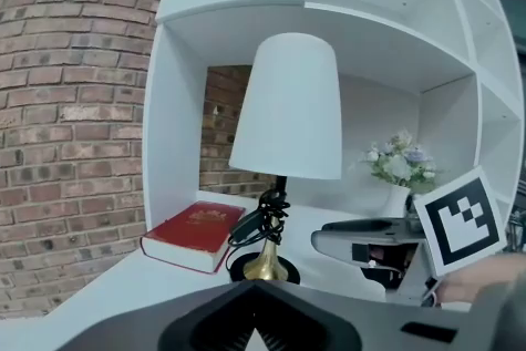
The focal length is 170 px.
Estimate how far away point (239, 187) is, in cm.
83.0
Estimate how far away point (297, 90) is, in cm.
15.6
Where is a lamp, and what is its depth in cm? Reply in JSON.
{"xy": [286, 106], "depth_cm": 16.0}
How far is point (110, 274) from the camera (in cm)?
24.4
